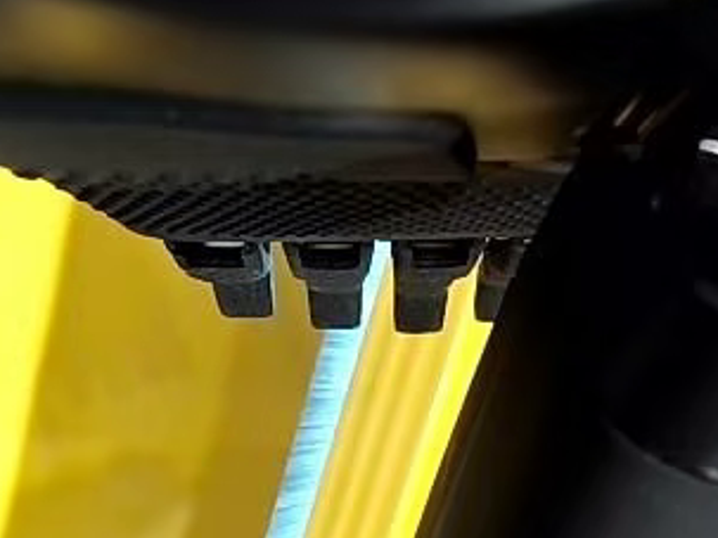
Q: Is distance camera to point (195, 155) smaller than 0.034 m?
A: No.
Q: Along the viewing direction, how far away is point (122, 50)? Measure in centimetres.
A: 5.7 cm.
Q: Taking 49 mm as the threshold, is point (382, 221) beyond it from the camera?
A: Yes.
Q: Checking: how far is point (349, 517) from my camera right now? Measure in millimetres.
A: 304 mm.
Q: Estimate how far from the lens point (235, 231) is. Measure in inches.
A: 3.8 in.
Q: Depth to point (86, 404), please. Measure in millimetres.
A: 594 mm.
